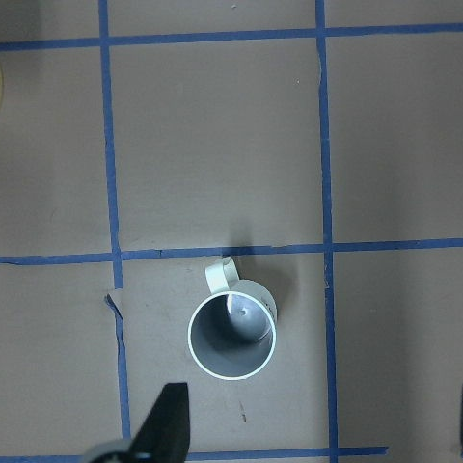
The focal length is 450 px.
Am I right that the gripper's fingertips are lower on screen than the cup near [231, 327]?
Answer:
Yes.
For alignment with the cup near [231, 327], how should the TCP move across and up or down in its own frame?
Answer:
It's 7.8 centimetres to the left and 8.9 centimetres down in the gripper's frame.
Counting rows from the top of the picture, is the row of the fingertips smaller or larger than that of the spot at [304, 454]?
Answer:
The row number is smaller for the fingertips.
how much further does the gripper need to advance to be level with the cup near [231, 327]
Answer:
Roughly 34.0 centimetres ahead of the tips.
